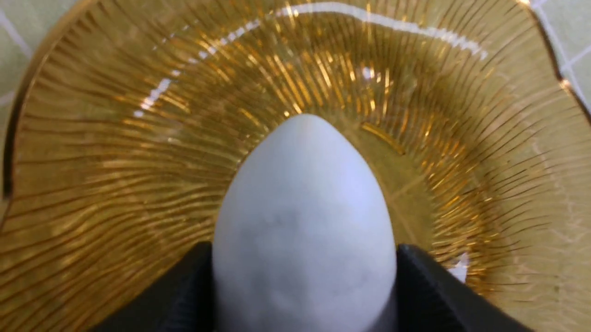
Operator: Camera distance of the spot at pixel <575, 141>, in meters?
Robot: Approx. 0.210 m
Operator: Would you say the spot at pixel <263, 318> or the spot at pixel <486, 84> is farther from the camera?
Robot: The spot at pixel <486, 84>
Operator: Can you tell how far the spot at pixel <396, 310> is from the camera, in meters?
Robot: Approx. 0.109 m
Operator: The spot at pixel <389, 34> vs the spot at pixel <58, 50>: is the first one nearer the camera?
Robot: Nope
